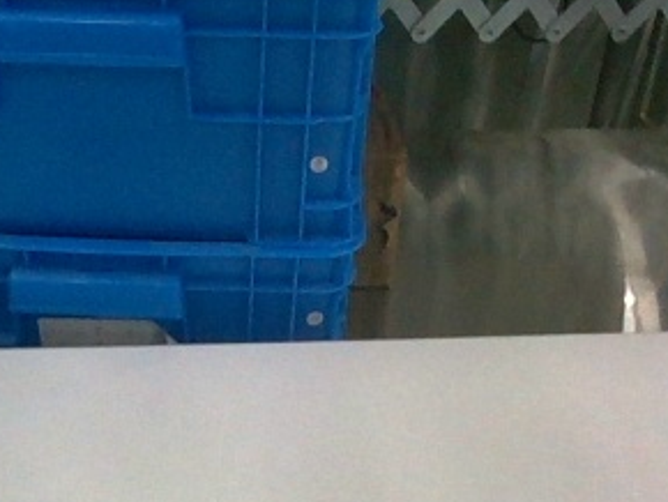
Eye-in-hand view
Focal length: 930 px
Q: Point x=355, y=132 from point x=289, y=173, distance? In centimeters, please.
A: Around 4.6 centimeters
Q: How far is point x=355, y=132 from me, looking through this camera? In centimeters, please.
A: Around 54.3 centimeters
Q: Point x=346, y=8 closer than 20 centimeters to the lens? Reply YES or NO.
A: NO
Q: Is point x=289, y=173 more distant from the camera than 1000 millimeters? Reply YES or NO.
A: NO
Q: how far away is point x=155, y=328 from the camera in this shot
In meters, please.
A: Around 0.580 meters
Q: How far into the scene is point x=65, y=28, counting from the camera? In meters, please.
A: Around 0.467 meters
